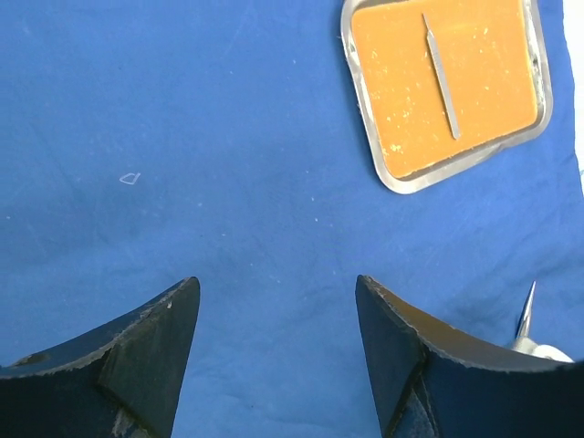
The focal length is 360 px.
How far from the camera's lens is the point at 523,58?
0.397 meters

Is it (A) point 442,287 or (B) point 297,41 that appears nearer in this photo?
(B) point 297,41

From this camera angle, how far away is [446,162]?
360 mm

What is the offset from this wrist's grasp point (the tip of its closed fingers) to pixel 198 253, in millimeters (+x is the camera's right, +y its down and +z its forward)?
(-69, 0, 127)

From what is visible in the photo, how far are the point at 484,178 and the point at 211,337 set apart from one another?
328 mm

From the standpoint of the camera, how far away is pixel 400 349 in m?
0.092

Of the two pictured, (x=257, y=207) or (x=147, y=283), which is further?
(x=257, y=207)

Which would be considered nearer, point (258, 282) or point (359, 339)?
point (258, 282)

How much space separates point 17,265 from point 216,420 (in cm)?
18.8

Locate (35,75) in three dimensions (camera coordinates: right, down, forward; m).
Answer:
(-0.168, -0.094, 0.225)

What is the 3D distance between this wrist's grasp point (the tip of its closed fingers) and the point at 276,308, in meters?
0.164

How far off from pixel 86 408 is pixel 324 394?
29.9cm

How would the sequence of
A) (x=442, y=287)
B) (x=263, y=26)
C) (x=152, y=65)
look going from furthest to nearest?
(x=442, y=287), (x=263, y=26), (x=152, y=65)

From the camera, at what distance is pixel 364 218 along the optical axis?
0.333 metres

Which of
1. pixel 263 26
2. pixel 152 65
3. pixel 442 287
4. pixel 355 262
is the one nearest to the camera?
pixel 152 65

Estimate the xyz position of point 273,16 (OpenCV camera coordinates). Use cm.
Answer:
(-2.0, -16.5, 28.4)

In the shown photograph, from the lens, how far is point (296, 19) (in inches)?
11.50

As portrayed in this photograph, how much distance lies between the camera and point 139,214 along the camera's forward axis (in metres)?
0.255

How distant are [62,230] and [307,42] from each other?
0.778 feet

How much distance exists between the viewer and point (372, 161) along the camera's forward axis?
0.332m

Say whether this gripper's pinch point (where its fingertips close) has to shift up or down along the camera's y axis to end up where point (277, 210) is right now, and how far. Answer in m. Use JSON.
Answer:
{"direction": "up", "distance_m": 0.034}

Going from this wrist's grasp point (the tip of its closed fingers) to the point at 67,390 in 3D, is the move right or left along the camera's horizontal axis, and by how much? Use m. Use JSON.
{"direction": "left", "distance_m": 0.032}

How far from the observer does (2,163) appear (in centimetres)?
22.1

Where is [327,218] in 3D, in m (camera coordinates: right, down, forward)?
(0.026, -0.003, 0.318)

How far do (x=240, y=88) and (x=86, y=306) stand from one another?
0.196 meters

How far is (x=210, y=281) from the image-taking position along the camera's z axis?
0.919 feet

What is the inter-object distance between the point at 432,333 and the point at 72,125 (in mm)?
253
